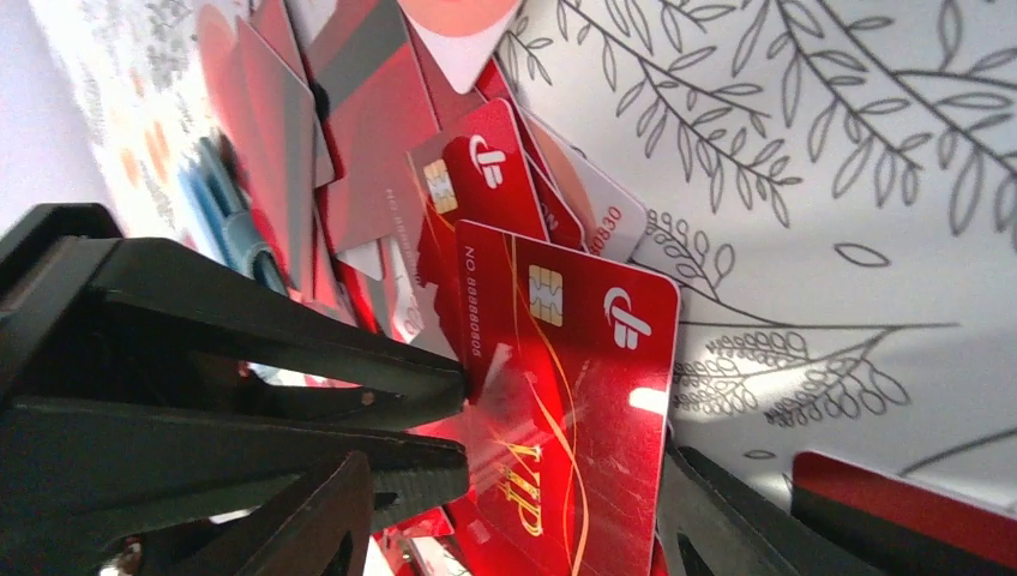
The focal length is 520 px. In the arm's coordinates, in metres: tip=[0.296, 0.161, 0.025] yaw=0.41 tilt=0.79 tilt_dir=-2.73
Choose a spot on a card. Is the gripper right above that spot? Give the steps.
Card: at (570, 315)
Going straight down, the gripper lands at: (572, 438)
Offset right in the picture ≈ -0.002 m
Offset up in the picture ≈ 0.027 m
Picture right, in the arm's axes = (cos(yaw), sin(yaw)) = (cos(0.41), sin(0.41)) = (0.917, 0.399)
Picture up, in the arm's axes = (-sin(yaw), cos(yaw)) = (-0.399, 0.917)
Move = offset right * picture right + offset up * picture up = -0.002 * (0.917, 0.399) + 0.027 * (-0.399, 0.917) = (-0.013, 0.024) m
New position = tip + move = (0.296, 0.161) + (-0.013, 0.024) = (0.283, 0.185) m
Distance to move = sqrt((-0.013)^2 + 0.024^2) = 0.027 m
Lined up (within 0.02 m)? 0.027 >= 0.02, so no
